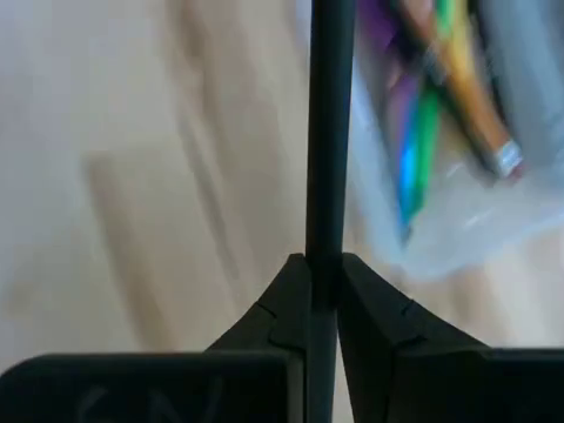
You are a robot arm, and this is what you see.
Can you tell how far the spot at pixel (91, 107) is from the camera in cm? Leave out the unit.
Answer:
16.4
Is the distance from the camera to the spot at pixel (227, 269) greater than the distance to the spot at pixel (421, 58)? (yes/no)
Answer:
No.
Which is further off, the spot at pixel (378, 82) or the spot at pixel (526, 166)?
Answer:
spot at pixel (526, 166)
